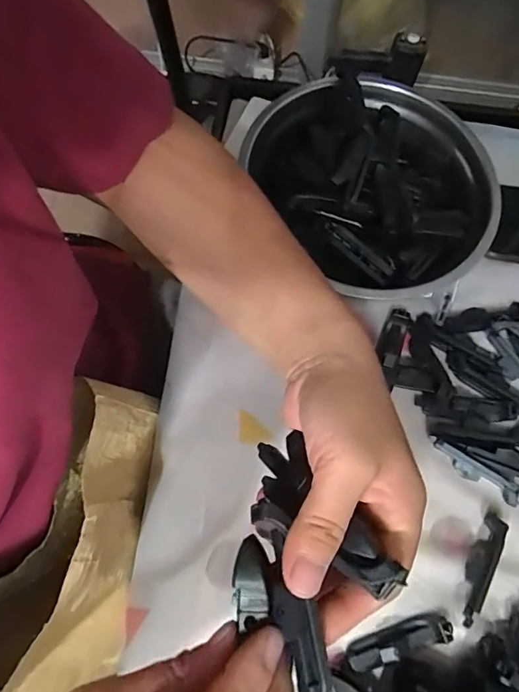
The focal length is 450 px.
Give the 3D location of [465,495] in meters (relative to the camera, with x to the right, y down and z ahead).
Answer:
(0.158, 0.113, 0.344)

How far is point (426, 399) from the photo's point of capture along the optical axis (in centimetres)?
35.8

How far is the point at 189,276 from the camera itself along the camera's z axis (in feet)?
0.908

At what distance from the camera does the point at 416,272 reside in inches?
13.76

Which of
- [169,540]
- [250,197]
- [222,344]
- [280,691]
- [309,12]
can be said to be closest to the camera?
[280,691]

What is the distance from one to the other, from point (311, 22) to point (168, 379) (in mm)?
1224

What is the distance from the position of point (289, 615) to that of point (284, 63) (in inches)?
49.39

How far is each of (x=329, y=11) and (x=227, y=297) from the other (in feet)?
3.938

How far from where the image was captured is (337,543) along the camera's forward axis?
18.5 cm

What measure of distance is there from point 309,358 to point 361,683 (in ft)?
0.774

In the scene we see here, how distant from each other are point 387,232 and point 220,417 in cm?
19.8

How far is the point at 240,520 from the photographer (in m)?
0.340

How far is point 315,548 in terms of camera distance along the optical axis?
0.181m

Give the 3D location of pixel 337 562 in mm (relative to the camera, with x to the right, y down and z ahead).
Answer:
(32, 88, 189)

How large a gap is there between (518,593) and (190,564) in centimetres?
23.4

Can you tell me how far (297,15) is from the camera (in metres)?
1.211

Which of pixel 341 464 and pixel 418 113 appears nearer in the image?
pixel 341 464

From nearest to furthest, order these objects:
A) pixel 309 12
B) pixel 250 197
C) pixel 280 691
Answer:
pixel 280 691, pixel 250 197, pixel 309 12

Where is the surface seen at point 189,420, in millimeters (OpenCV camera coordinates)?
(-55, 58, 368)

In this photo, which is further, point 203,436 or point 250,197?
point 203,436

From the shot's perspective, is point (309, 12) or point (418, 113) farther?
point (309, 12)

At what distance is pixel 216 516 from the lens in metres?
0.344

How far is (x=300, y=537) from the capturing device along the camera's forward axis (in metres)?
0.183
